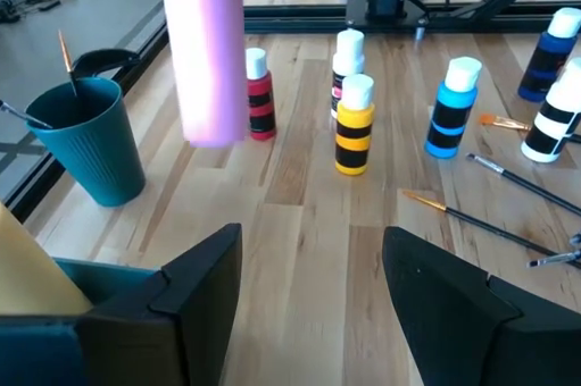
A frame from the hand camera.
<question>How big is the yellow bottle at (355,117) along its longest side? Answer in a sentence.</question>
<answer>Lengthwise, the yellow bottle at (355,117) comes in at around 9.9 centimeters.</answer>
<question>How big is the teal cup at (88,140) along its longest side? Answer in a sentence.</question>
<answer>Lengthwise, the teal cup at (88,140) comes in at around 11.9 centimeters.</answer>
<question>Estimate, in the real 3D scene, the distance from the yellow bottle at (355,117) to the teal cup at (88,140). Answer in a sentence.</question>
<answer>The distance of the yellow bottle at (355,117) from the teal cup at (88,140) is about 22.7 centimeters.</answer>
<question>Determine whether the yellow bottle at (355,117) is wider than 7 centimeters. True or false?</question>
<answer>False</answer>
